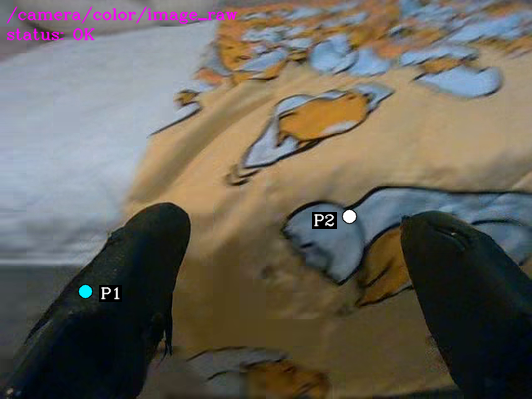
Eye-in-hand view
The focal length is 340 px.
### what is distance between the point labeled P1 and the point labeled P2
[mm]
Straight-line distance, the point labeled P1 to the point labeled P2: 370 mm.

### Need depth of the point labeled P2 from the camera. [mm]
The point labeled P2 is at a depth of 406 mm.

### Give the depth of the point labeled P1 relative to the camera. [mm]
By my estimate, the point labeled P1 is 60 mm from the camera.

